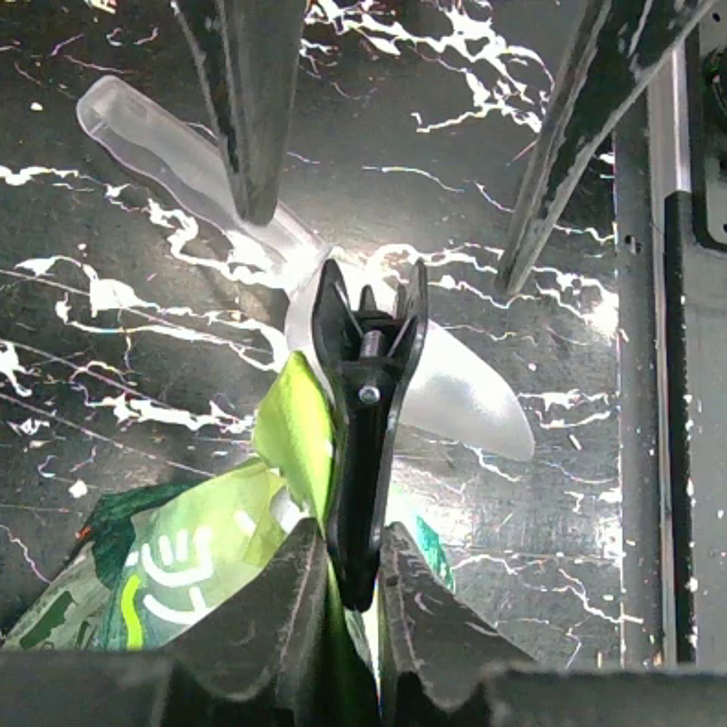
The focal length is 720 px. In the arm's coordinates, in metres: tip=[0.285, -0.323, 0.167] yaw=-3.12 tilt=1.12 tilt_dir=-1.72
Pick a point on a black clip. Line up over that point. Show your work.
Black clip: pixel (368, 395)
Where the gripper would land: (351, 540)
Offset right in the picture ≈ 0.000 m
Offset up in the picture ≈ 0.027 m
Picture right, in the arm's axes = (cos(yaw), sin(yaw)) = (cos(-3.12), sin(-3.12)) = (-1.000, -0.022)
Picture up, in the arm's axes = (-sin(yaw), cos(yaw)) = (0.022, -1.000)
Move = offset right × picture right + offset up × picture up = 0.000 × (-1.000, -0.022) + 0.027 × (0.022, -1.000) = (0.001, -0.027) m
Goal = tip + move = (0.285, -0.323) + (0.001, -0.027) = (0.286, -0.350) m
Distance to move = √(0.001² + (-0.027)²) = 0.027 m
Lined up already (within 0.02 m)? 0.027 ≥ 0.02, so no
